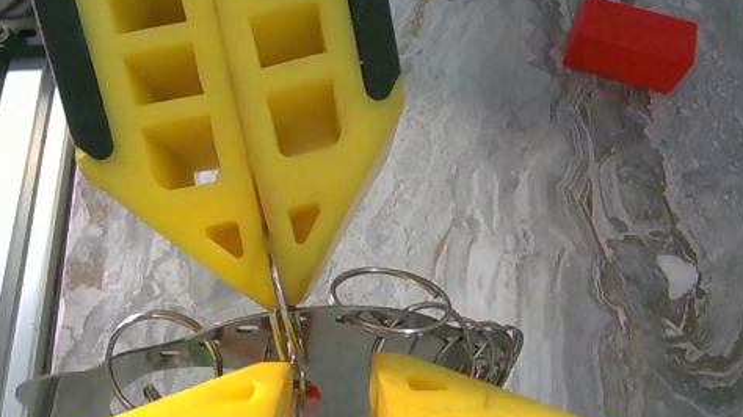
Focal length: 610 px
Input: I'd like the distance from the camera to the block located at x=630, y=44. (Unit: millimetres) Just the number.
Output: 320
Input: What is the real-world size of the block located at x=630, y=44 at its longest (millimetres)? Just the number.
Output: 62
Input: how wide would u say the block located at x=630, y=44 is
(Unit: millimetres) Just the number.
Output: 39
